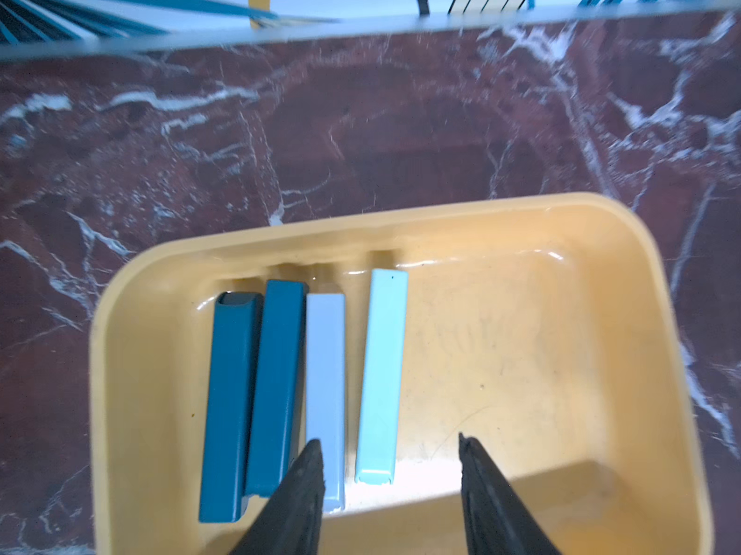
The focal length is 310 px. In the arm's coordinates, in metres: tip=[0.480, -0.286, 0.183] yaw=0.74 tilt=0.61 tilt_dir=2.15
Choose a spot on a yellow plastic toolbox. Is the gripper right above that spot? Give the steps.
Yellow plastic toolbox: pixel (543, 363)
Going straight down, the gripper lands at: (371, 376)
Offset right in the image ≈ 0.147 m
Offset up in the image ≈ 0.001 m
Image right, in the arm's axes = (cos(yaw), sin(yaw)) = (cos(0.74), sin(0.74)) = (0.738, 0.674)
Image up, in the arm's axes = (-sin(yaw), cos(yaw)) = (-0.674, 0.738)
Move = offset right × image right + offset up × image up = 0.147 × (0.738, 0.674) + 0.001 × (-0.674, 0.738) = (0.108, 0.100) m
Target = tip + move = (0.480, -0.286) + (0.108, 0.100) = (0.588, -0.186) m
Length of the move = √(0.108² + 0.100²) = 0.147 m
Lined up (within 0.02 m)? 0.147 ≥ 0.02, so no
